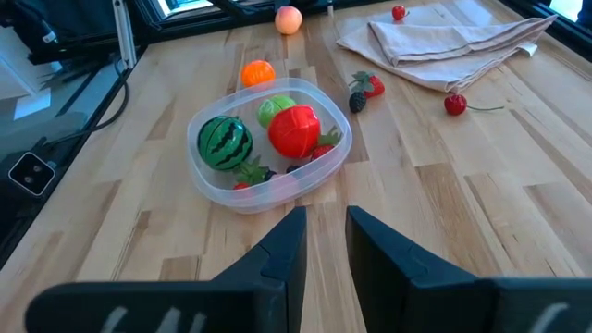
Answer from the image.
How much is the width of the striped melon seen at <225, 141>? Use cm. That'd be about 5.5 centimetres.
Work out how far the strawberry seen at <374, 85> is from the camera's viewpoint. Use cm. 39.4 centimetres.
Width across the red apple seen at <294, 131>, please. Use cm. 5.6 centimetres wide.
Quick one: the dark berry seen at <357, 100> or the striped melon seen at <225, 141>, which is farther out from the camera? the dark berry
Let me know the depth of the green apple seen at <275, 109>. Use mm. 349 millimetres.
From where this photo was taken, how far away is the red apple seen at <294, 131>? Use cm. That's 30.5 centimetres.
